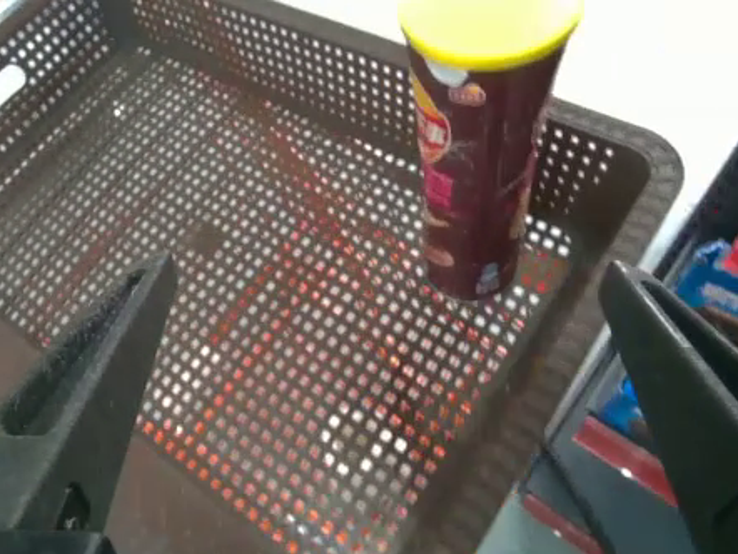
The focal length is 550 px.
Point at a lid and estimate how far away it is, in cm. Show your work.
Pixel: (471, 34)
Edge pixels: (406, 35), (568, 35)
Size in the image = 568 - 406 = 162 px
Actual size ≈ 5.5 cm
Depth = focal length × actual size / size in the image = 550 × 5.5 / 162 = 18.7 cm
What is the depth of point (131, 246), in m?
0.443
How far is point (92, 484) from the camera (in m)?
0.087
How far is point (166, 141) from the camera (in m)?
0.485
